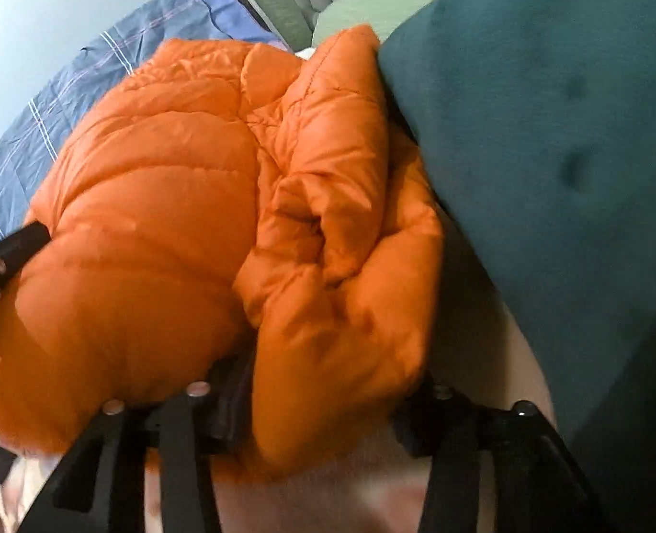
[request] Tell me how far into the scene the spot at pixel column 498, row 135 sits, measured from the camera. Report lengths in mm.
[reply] 70 millimeters
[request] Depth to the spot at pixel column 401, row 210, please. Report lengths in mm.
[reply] 110 millimeters
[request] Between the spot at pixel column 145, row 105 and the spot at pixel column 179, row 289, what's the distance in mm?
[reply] 113 millimeters
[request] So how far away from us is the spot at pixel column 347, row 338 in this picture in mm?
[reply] 80 millimeters
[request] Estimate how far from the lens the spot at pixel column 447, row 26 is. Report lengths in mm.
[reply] 73 millimeters
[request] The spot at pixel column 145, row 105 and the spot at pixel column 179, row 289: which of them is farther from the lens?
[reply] the spot at pixel column 145, row 105
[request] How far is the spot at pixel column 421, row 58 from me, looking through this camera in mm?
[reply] 95 millimeters
